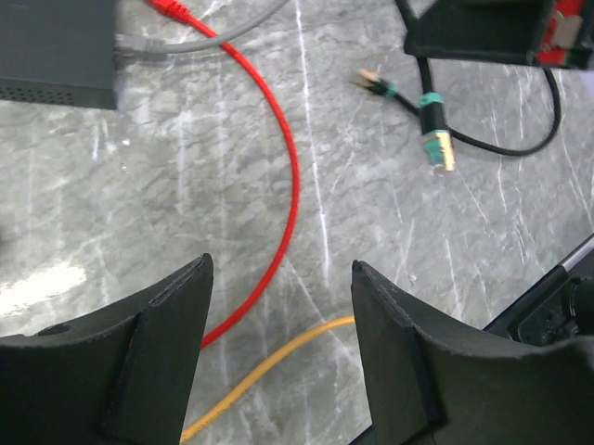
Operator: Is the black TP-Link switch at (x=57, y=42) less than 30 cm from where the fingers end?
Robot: yep
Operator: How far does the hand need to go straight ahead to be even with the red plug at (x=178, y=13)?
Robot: 21.2 cm
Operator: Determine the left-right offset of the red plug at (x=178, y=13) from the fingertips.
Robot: 8.5 cm left
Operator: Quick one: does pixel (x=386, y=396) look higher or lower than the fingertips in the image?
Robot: lower
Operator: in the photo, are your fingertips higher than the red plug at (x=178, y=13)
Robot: nope
